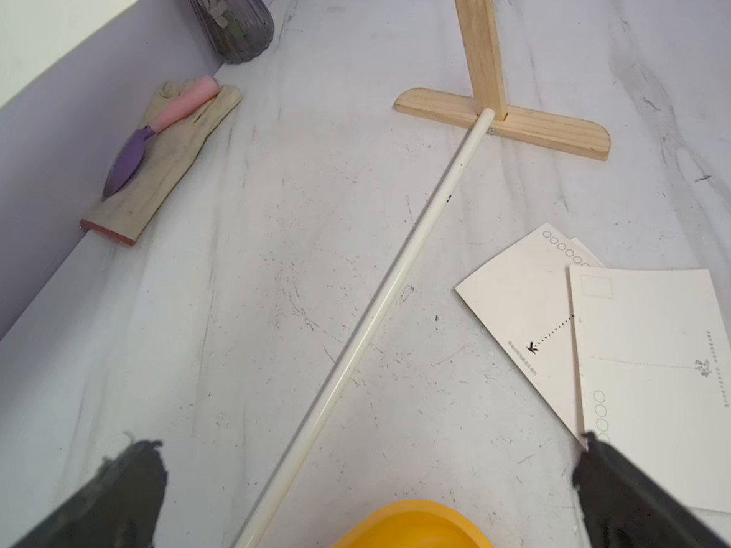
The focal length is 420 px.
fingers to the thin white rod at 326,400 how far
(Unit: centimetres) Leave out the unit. 23.7
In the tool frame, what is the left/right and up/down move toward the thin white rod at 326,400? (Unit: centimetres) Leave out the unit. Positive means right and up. (-3.8, -16.5)
